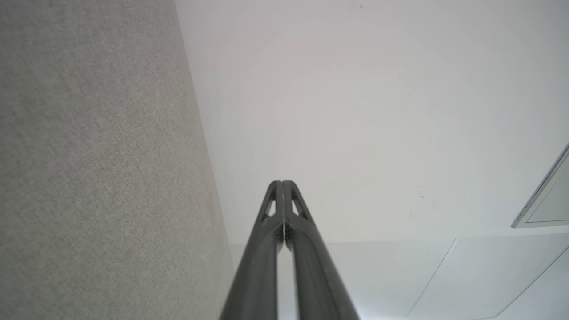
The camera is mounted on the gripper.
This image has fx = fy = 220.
How far from the camera would you say the surface at (x=232, y=211) is? Answer in mm. Number only.

766

Compared with the surface at (x=47, y=214), is the surface at (x=238, y=206) closer to the camera?

No

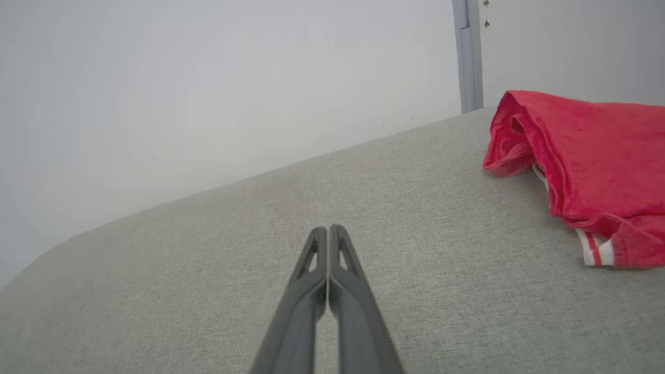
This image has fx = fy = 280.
How far from the camera would you say the surface at (x=558, y=331) is? Answer in mm. Number only.

159

Compared with the surface at (x=253, y=132), is the surface at (x=144, y=240) closer to the camera?

Yes

